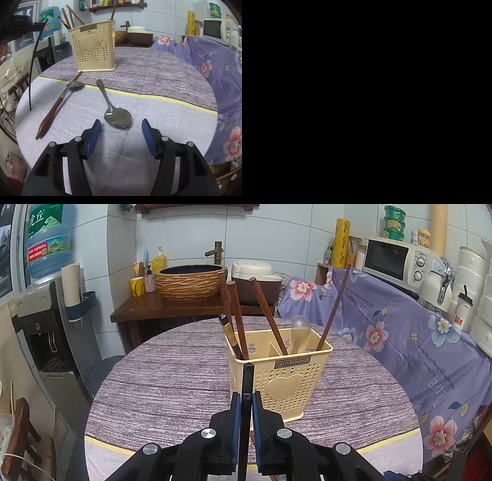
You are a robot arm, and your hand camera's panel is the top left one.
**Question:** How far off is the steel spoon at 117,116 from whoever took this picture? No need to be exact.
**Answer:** approximately 5 inches

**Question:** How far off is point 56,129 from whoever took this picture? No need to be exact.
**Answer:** approximately 5 inches

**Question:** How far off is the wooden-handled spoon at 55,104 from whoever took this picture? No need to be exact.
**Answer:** approximately 6 inches

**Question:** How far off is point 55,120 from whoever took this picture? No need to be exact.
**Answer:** approximately 5 inches

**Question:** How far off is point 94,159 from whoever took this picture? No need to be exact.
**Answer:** approximately 3 inches

